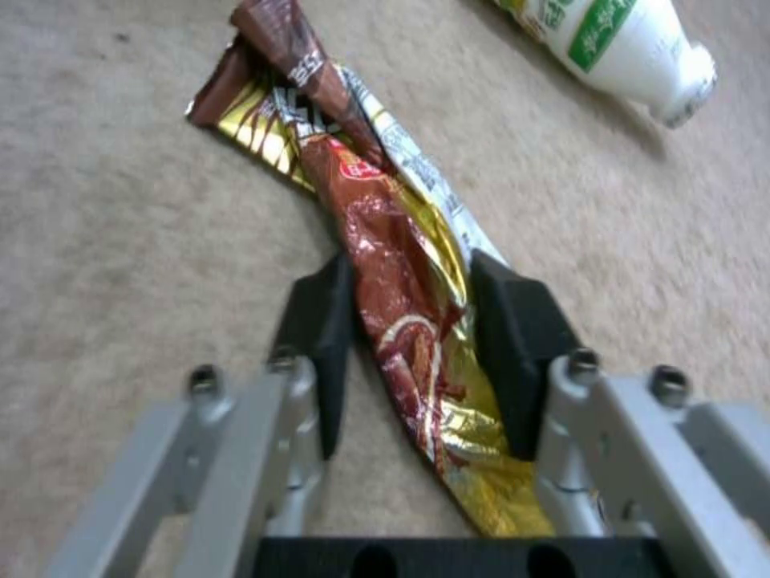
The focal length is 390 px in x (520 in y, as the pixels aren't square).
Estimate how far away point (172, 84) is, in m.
0.158
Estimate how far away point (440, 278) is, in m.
0.127
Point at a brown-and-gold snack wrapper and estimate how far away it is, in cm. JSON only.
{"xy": [410, 235], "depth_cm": 13.0}
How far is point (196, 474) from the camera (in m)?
0.078
